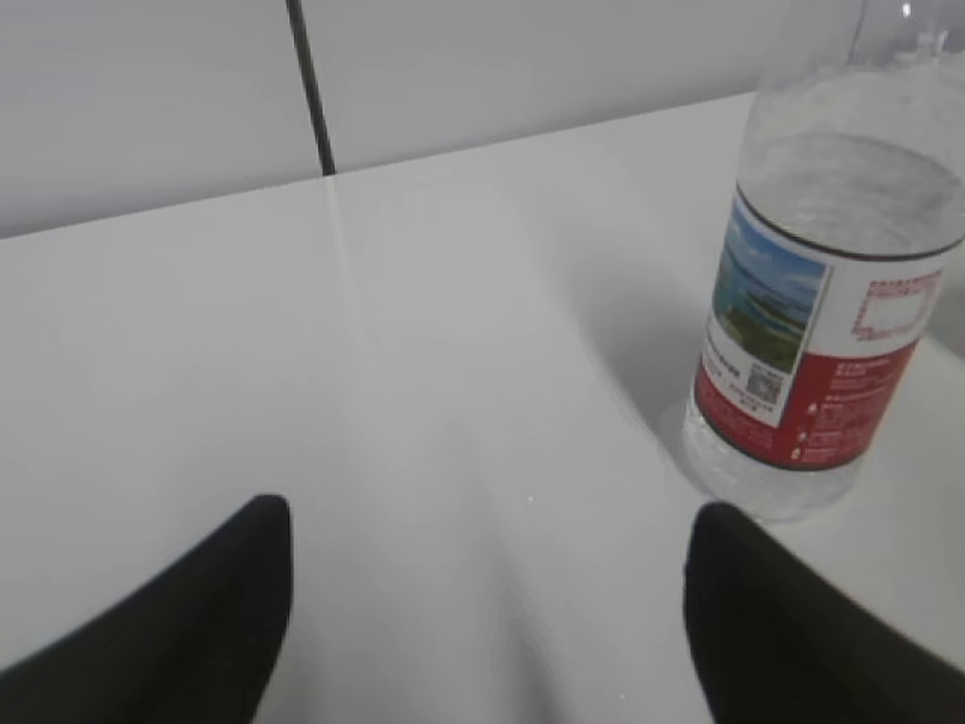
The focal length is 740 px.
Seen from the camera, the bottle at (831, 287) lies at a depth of 19.8 cm.
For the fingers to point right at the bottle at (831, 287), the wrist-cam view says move up.
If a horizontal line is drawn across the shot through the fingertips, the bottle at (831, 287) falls above it.
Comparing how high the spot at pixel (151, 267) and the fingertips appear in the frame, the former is higher.
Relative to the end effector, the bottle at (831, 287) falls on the right.
